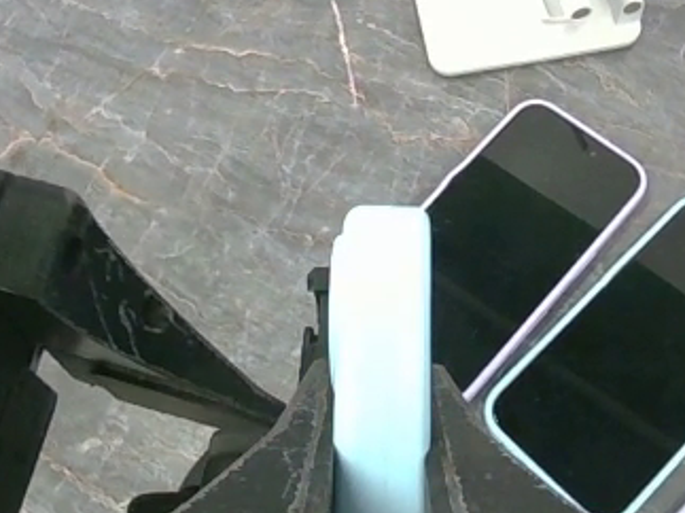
line length the surface at (x=348, y=266) to the surface at (x=635, y=408) = 26.2 cm
estimated depth of the surface at (x=348, y=266) = 11.7 cm
camera-to-surface at (x=274, y=94) distance = 43.1 cm
the surface at (x=643, y=403) depth value = 34.1 cm
the surface at (x=274, y=94) distance from the surface at (x=361, y=221) = 32.3 cm
the surface at (x=361, y=221) camera range = 12.0 cm
